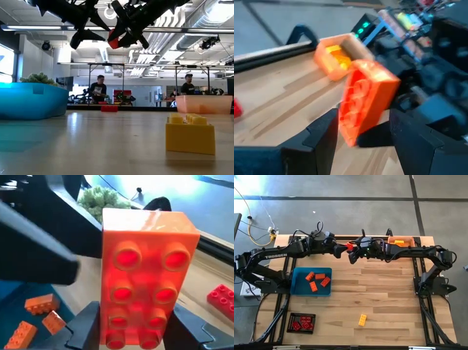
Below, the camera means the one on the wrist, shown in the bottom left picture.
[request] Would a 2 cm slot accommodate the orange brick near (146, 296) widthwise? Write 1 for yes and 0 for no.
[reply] 0
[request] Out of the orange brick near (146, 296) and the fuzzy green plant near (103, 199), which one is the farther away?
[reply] fuzzy green plant
